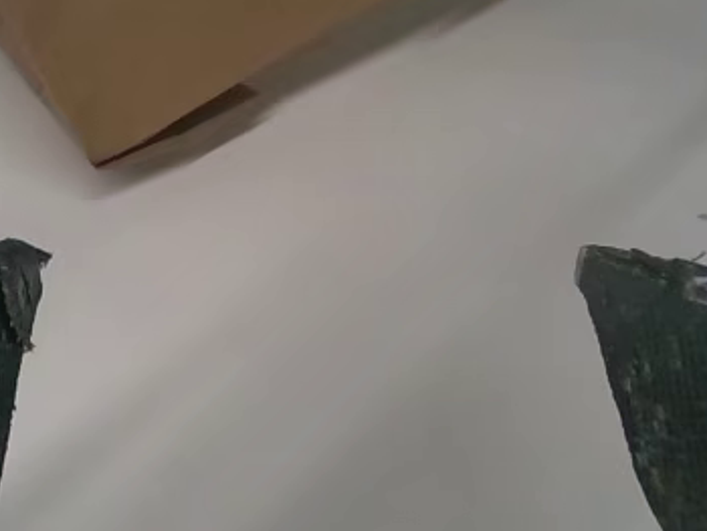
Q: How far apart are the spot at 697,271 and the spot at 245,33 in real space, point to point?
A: 17.3cm or so.
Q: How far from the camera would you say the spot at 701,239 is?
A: 25.4cm, roughly.
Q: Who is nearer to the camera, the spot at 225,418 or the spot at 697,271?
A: Pretty sure it's the spot at 697,271.
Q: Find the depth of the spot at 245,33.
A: Around 23.2cm.
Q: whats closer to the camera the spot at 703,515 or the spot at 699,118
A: Looks like the spot at 703,515.
